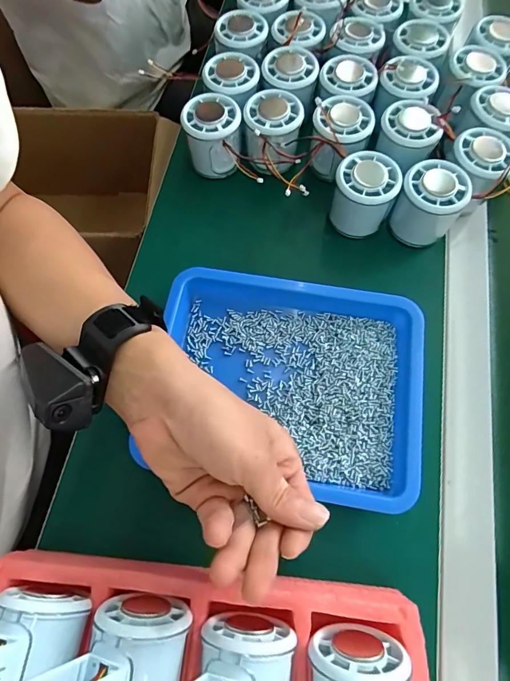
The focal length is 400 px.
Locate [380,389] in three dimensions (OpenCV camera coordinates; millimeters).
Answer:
(104, 41, 330)

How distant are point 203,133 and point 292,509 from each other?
33.3cm

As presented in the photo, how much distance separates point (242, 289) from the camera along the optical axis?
1.166 ft

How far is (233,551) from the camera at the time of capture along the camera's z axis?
0.206m

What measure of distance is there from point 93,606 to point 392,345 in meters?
0.290

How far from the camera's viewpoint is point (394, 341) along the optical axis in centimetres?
34.6

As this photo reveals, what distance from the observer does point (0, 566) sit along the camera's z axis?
0.258m

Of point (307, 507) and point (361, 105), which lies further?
point (361, 105)

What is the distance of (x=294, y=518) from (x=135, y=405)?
116mm

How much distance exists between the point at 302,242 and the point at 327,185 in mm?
64

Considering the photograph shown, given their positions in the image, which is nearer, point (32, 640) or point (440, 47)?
point (32, 640)

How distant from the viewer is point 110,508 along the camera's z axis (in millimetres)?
315

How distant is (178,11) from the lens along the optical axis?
71.0 cm

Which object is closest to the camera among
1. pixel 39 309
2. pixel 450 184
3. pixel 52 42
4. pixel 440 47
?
pixel 39 309

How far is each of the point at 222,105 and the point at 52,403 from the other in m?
0.318

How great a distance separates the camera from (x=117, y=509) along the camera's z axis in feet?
1.037

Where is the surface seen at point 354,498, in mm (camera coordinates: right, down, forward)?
(72, 114, 287)

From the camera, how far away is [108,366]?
0.256 meters

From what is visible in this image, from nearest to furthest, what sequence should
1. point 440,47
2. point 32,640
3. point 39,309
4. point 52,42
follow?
point 32,640, point 39,309, point 440,47, point 52,42

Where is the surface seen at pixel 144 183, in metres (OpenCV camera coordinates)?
(-0.185, -0.261, 0.663)

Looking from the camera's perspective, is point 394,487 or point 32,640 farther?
point 394,487

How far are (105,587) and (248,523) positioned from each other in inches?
4.23

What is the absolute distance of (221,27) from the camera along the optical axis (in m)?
0.426
